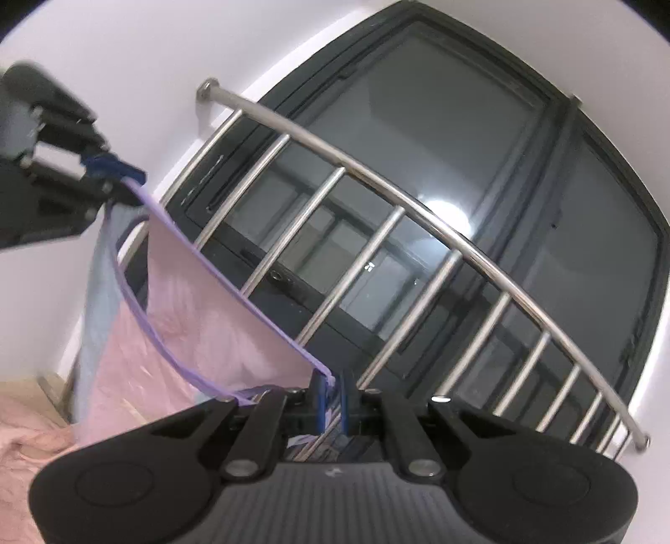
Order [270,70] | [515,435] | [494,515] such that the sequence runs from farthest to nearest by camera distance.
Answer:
[270,70], [515,435], [494,515]

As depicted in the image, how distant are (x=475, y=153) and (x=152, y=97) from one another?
0.78m

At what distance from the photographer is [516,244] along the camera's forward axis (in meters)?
0.65

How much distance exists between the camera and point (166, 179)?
658mm

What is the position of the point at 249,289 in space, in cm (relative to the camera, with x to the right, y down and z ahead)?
(-14.7, -2.6, 54.3)

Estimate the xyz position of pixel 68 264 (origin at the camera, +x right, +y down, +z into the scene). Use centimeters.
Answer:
(-61.7, -9.2, 52.9)

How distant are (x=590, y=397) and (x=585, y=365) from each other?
0.14 meters

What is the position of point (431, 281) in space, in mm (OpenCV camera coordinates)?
(176, -40, 536)

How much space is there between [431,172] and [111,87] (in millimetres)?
724

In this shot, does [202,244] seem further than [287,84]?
No

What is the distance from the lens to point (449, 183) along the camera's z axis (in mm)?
678

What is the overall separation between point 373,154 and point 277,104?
0.973 feet

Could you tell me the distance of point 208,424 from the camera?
0.07 metres

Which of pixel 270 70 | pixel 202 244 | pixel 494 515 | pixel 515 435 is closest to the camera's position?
pixel 494 515

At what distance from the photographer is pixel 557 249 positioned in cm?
65.1

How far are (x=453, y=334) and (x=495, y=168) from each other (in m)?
0.46

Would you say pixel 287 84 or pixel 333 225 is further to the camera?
pixel 287 84

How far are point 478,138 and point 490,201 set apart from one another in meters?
0.19

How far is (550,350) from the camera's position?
569 mm

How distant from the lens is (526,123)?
690 mm

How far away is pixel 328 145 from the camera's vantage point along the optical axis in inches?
20.20

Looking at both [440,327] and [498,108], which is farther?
[498,108]

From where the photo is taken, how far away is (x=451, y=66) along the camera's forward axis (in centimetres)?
70.9
